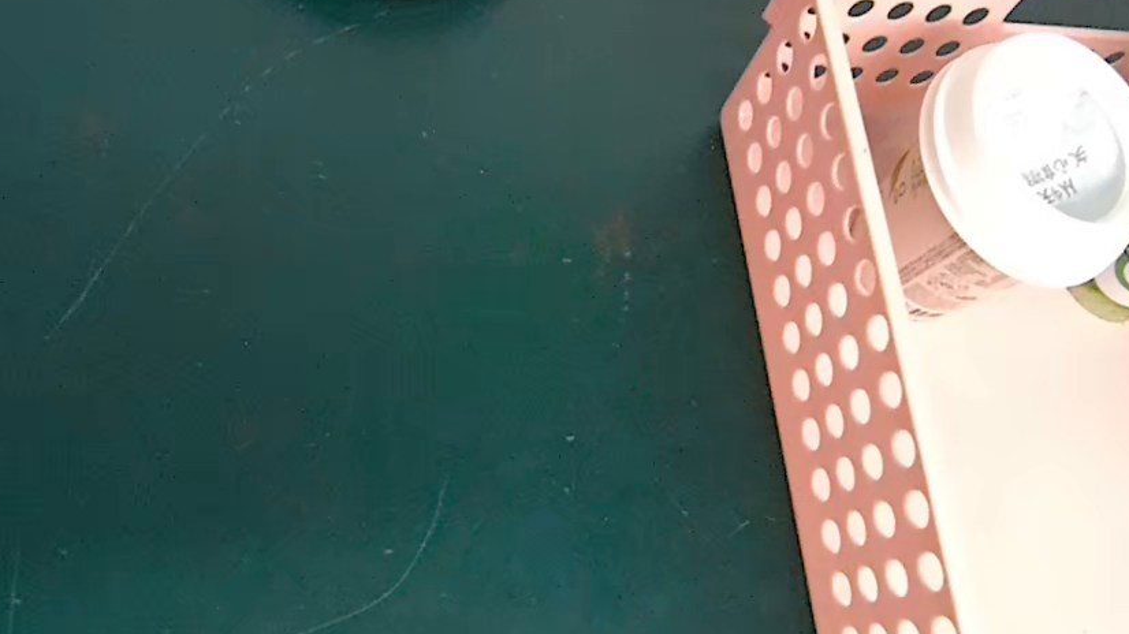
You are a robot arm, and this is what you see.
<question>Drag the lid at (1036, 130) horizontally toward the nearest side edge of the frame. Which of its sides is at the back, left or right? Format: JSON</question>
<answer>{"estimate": "left"}</answer>
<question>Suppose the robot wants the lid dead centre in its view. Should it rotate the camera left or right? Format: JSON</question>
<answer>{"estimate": "right"}</answer>
